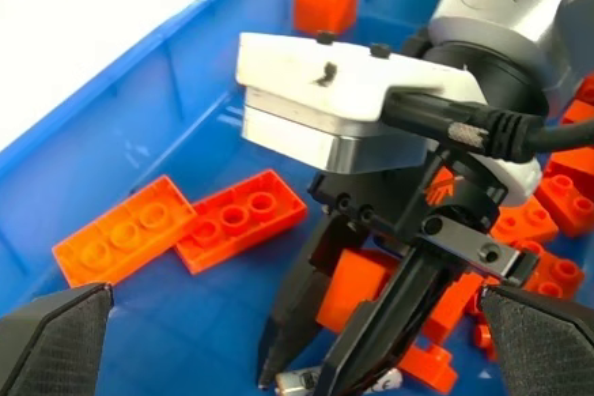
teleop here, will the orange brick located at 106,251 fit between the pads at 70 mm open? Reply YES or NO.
YES
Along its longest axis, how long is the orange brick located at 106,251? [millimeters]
62 mm
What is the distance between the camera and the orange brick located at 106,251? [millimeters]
228 mm
